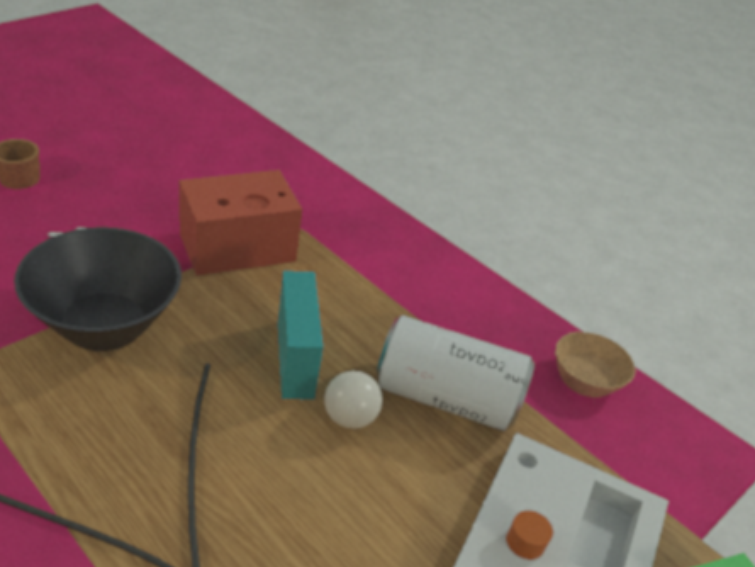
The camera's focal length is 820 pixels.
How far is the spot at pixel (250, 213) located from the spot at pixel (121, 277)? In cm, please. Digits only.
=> 14
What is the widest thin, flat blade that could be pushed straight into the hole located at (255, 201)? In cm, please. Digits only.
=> 3
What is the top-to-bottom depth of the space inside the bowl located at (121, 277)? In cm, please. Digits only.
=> 5
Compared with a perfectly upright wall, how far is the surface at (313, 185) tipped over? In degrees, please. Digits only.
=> 90
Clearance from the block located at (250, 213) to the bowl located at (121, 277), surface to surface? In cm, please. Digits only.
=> 4
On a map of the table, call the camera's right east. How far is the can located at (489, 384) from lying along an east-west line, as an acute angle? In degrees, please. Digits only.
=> 17
